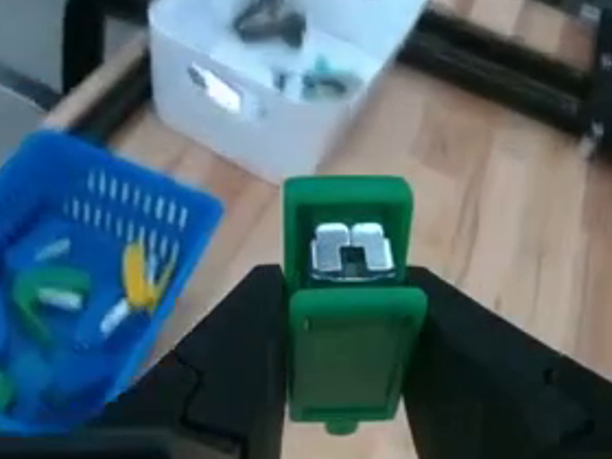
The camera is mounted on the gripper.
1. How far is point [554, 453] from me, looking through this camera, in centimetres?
5.9 cm
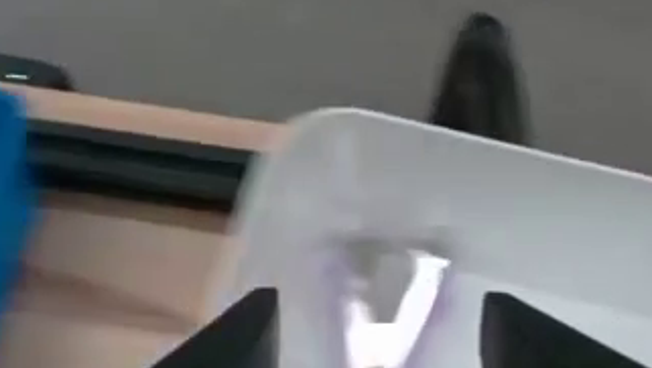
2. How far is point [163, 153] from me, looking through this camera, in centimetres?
25.2 cm
